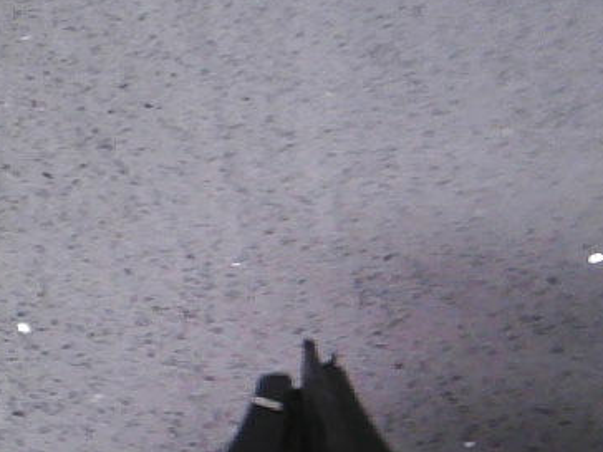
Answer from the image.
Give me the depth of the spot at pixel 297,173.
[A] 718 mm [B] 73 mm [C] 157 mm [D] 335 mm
[D]

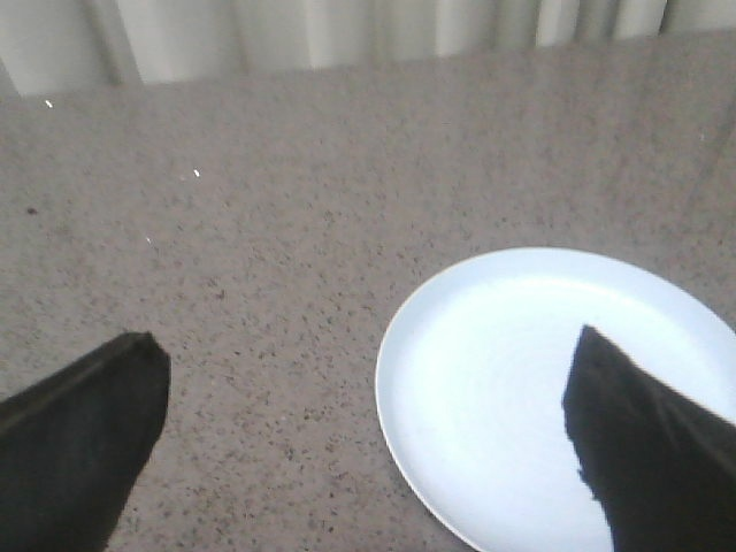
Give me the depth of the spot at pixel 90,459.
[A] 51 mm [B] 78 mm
[B]

